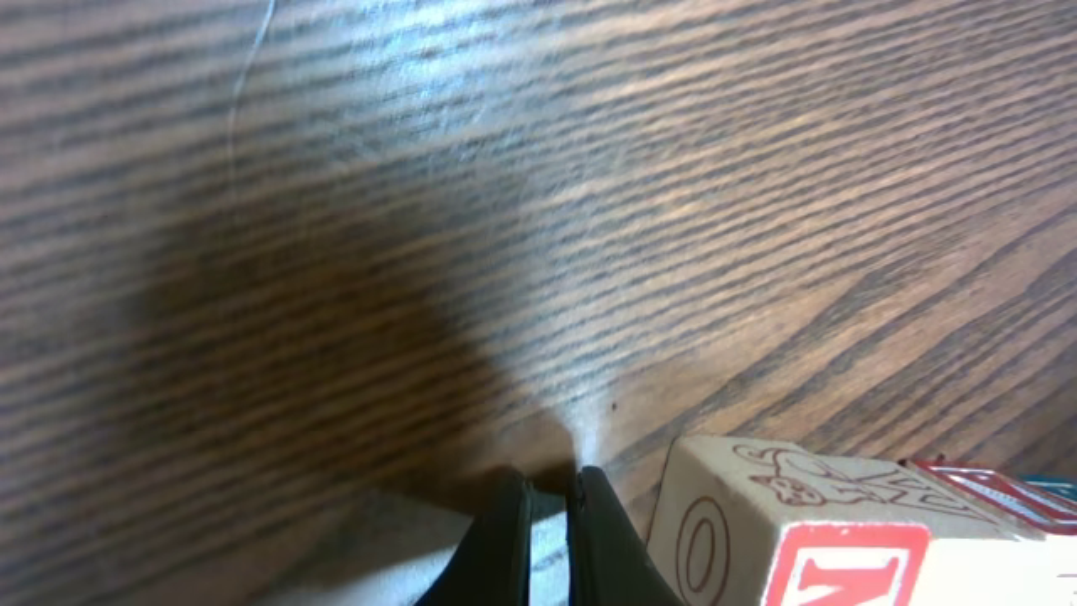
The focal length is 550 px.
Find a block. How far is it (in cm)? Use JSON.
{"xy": [791, 527], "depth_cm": 8.0}
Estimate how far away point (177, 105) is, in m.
0.07
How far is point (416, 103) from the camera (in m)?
0.08
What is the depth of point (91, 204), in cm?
7.1
